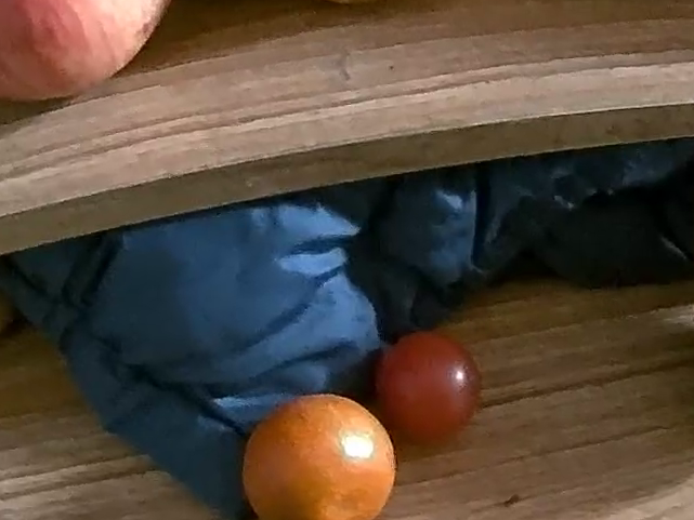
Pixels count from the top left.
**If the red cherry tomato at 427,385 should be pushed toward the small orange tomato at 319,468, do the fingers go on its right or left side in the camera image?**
Right

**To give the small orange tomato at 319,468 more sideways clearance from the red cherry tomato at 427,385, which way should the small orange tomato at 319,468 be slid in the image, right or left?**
Left

